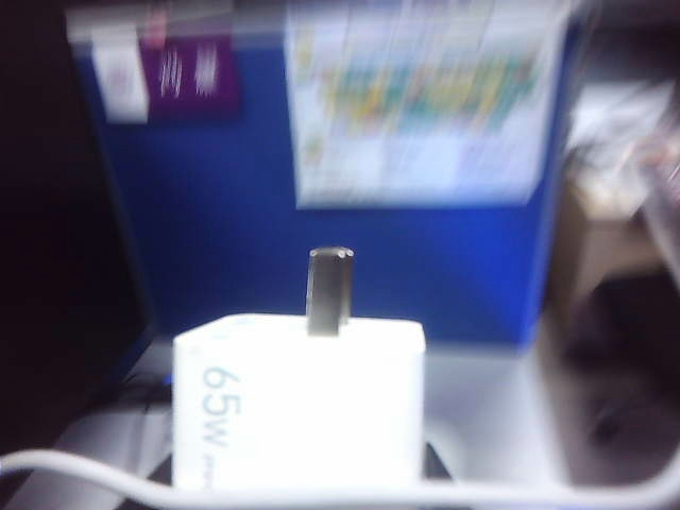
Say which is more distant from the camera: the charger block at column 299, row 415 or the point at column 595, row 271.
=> the point at column 595, row 271
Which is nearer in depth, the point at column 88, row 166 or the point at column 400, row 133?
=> the point at column 88, row 166
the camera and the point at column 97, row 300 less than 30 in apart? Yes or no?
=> yes
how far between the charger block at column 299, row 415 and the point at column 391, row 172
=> 21.0 in
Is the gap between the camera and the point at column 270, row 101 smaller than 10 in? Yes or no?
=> no
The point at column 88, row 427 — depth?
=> 22.5 in
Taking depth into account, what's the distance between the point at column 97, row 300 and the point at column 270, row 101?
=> 11.7 in
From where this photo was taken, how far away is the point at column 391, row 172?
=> 23.4 in
